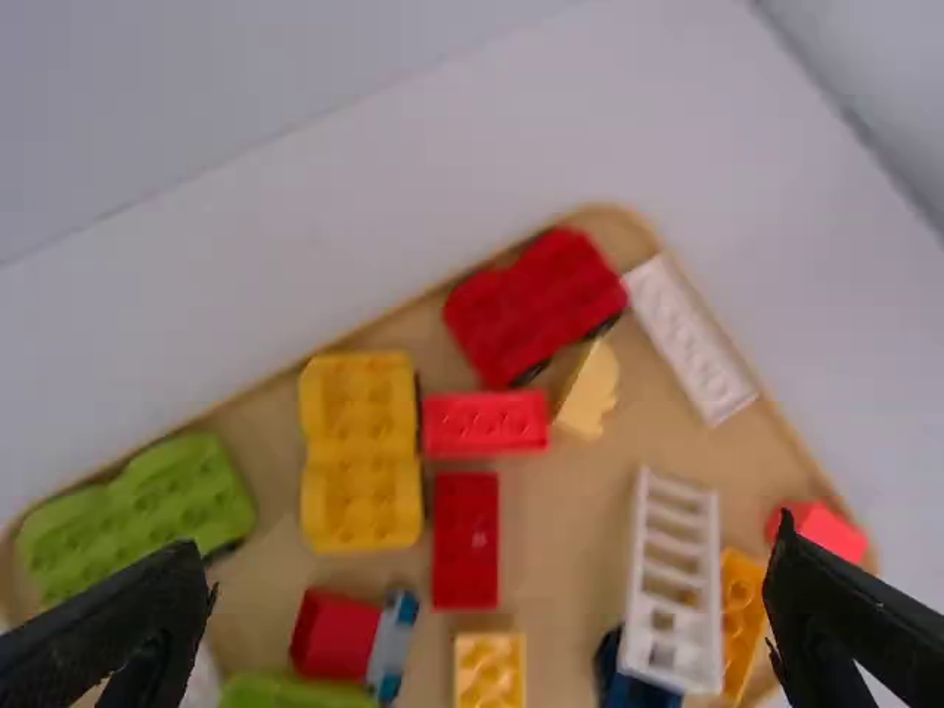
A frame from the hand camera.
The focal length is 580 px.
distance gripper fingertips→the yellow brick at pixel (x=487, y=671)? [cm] 19.8 cm
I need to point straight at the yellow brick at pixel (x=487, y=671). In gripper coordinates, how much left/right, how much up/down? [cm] right by 0.1 cm, then down by 17.0 cm
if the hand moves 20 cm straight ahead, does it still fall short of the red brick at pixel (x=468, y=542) no
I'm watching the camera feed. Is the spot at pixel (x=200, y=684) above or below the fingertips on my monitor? below
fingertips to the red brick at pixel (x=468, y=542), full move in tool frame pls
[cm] left by 0.8 cm, then down by 12.8 cm, then forward by 14.0 cm
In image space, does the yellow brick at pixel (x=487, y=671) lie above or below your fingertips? below
